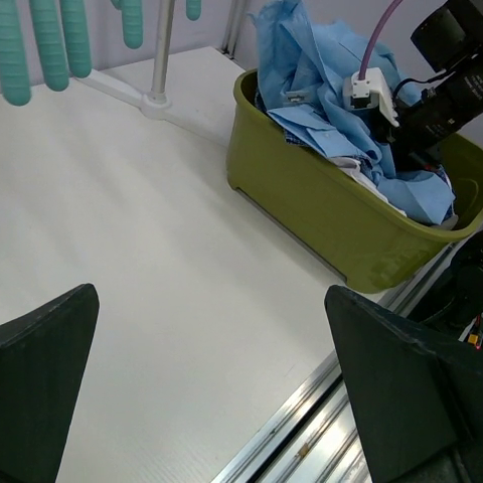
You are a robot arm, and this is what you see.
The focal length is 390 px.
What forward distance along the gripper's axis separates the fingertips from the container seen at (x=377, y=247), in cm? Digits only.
25.3

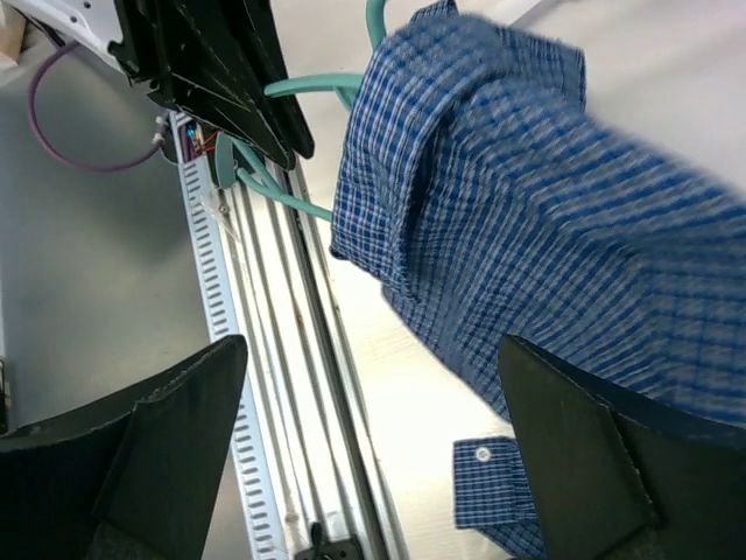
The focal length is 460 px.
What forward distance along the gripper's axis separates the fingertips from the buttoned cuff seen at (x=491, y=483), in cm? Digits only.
4.0

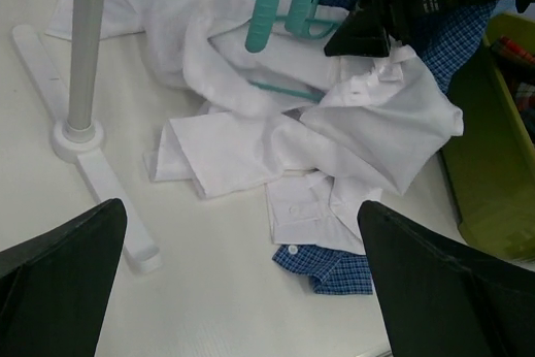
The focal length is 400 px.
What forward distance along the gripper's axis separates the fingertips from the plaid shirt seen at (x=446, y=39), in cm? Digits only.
33.6

